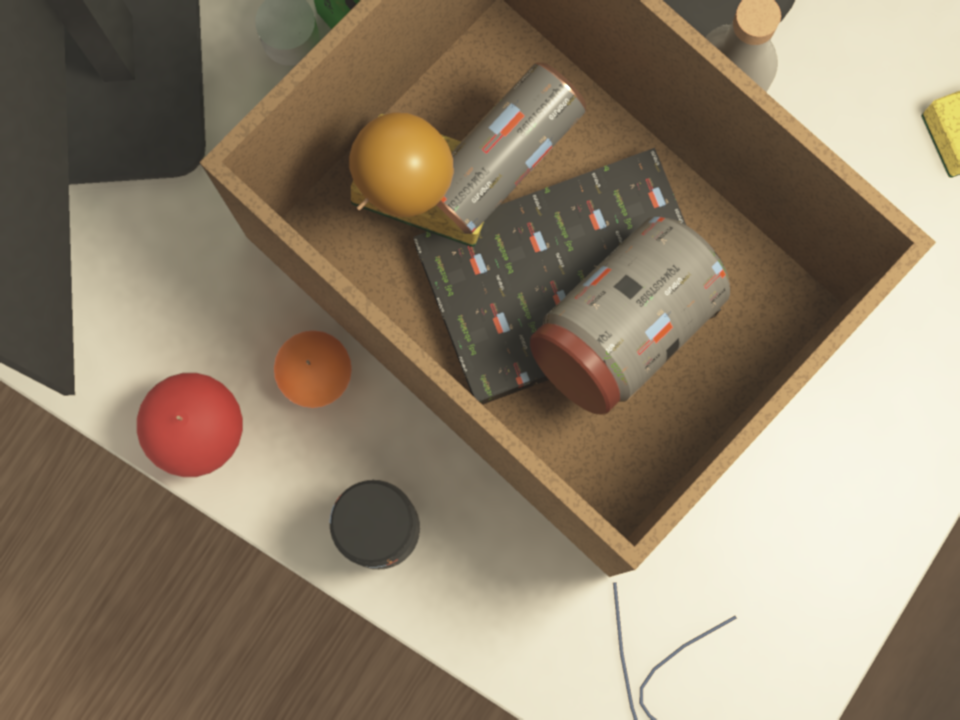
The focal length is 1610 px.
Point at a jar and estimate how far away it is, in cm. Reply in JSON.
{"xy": [630, 314], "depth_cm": 115.8}
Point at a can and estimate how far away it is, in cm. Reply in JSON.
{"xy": [509, 145], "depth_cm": 118.4}
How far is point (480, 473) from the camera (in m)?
1.28
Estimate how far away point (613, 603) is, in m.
1.26
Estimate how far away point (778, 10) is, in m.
1.09
